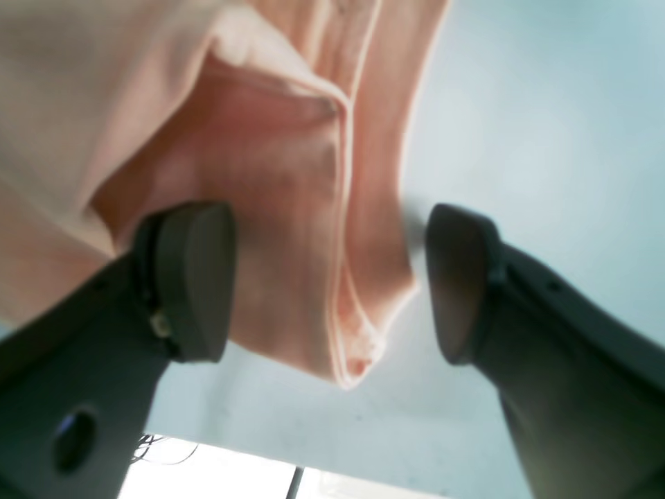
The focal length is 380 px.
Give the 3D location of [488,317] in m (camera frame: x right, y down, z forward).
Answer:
(0.032, 0.014, 0.077)

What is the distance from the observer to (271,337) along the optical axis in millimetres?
115

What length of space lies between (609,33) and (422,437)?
0.456ft

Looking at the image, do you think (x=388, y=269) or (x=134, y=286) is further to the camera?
(x=388, y=269)

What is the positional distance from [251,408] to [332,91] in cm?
11.6

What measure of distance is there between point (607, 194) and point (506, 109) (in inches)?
1.63

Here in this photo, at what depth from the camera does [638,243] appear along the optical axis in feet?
0.397

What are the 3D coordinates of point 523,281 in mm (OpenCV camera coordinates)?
(36, 6, 72)

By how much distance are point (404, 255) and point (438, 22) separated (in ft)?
0.227

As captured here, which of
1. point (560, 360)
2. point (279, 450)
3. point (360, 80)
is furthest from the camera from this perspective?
point (279, 450)

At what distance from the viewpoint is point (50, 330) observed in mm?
62

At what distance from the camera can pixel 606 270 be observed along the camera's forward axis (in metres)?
0.124

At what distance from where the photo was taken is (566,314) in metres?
0.063

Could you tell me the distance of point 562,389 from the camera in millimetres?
64

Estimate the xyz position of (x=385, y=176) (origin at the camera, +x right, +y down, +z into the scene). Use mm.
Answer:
(15, -21, 107)

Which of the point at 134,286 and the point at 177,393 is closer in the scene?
the point at 134,286

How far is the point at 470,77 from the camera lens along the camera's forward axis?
0.117 m

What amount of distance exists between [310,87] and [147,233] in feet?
0.182

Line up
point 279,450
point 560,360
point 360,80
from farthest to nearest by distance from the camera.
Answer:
point 279,450 → point 360,80 → point 560,360

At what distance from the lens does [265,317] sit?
0.374 ft

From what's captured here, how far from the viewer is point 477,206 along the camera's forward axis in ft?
0.412

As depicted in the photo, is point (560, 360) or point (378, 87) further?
point (378, 87)
